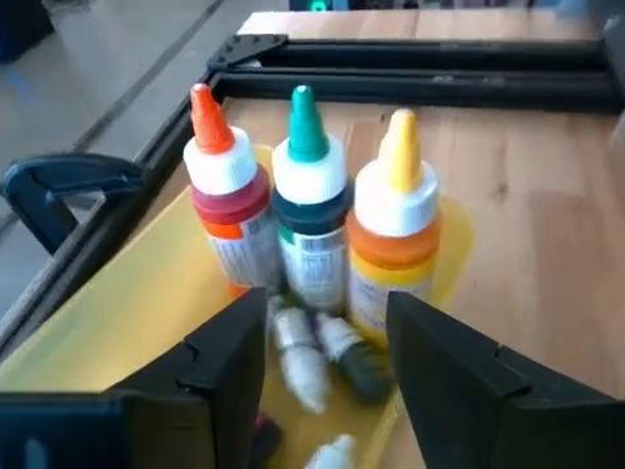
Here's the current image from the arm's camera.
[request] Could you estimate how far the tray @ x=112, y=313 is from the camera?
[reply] approximately 184 mm
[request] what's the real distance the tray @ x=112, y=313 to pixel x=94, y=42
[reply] approximately 3190 mm
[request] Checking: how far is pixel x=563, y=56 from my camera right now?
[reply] approximately 330 mm
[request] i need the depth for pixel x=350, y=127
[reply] approximately 327 mm
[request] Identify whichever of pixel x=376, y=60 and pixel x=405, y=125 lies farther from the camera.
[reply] pixel x=376, y=60
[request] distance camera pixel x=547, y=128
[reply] approximately 302 mm
